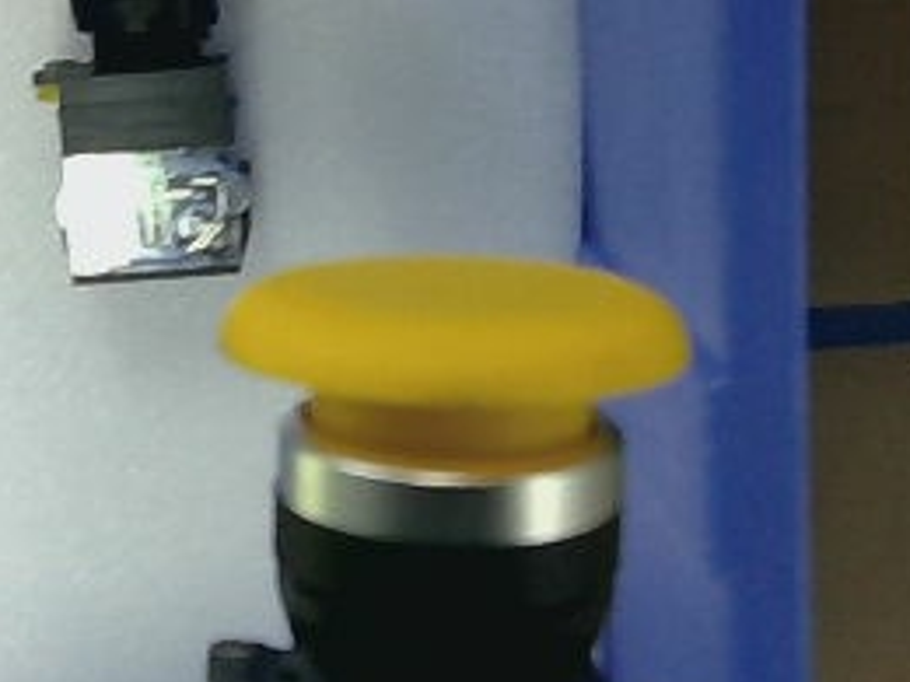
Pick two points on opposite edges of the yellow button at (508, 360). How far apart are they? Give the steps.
Real size: about 4.2 cm
Opposite edges: (228, 352), (683, 365)
Size in pixels = sqrt((683 - 228)^2 + (365 - 352)^2) = 455 px
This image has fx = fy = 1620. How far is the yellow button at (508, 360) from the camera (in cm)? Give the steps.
Distance from the camera = focal length * real size / size in pixels = 1620 * 4.2 / 455 = 15.0 cm
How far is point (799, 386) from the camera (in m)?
0.233
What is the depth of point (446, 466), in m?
0.134
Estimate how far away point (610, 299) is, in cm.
14.9
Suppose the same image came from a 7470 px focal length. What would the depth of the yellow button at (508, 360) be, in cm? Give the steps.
Distance from the camera = focal length * real size / size in pixels = 7470 * 4.2 / 455 = 69.0 cm
